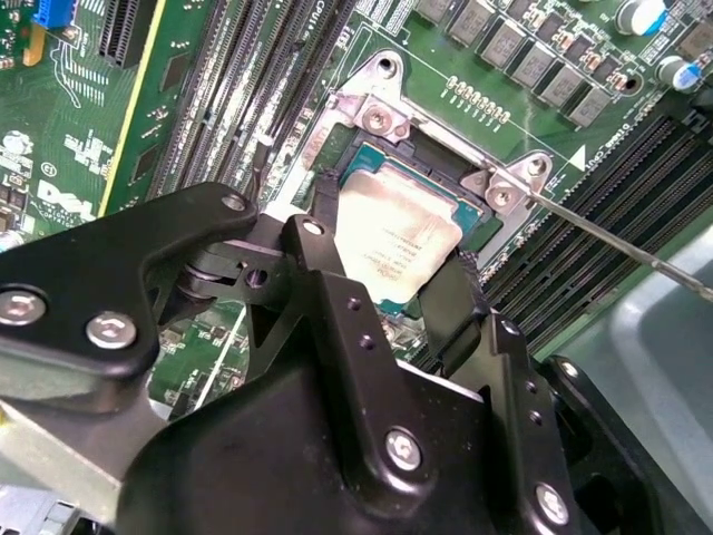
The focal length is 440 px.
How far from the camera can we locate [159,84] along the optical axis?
0.362 feet

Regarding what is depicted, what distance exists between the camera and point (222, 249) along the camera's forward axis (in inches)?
3.85

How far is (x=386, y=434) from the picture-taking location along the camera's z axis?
0.062 metres

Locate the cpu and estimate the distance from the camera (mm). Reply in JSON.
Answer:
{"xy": [396, 229], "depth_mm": 144}

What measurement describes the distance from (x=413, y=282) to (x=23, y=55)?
0.436 ft

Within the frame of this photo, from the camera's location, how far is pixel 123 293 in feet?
0.223

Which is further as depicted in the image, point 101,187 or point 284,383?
point 101,187

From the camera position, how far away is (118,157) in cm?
11.1

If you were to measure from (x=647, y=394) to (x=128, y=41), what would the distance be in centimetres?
18.7

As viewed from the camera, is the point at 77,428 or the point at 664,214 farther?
the point at 664,214

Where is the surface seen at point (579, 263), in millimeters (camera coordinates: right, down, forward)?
(80, -1, 156)

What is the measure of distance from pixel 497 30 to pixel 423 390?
92 mm

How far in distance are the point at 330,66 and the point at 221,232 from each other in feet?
0.205

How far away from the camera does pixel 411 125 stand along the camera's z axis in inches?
5.23

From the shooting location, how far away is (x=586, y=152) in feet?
0.444

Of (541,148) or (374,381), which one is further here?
(541,148)

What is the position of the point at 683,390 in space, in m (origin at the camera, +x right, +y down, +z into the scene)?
(0.100, 0.038, 0.133)

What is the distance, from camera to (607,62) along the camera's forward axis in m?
0.121
